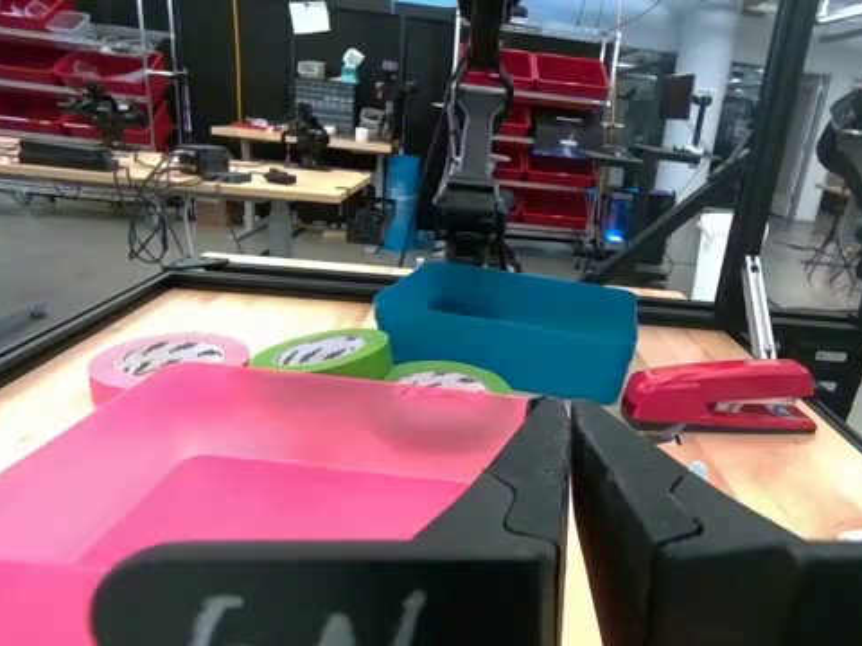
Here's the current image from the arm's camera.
Operator: How much up-down offset separates the pink tray @ <209, 485> from the TCP's approach line in the tool frame?
Robot: down by 6.6 inches
Operator: L/R offset to the pink tray @ <209, 485> from the tips?
Robot: left by 8.3 inches
Operator: Tell me how much farther the gripper must advance to line up with the pink tray @ <209, 485>.
Robot: 8.6 inches
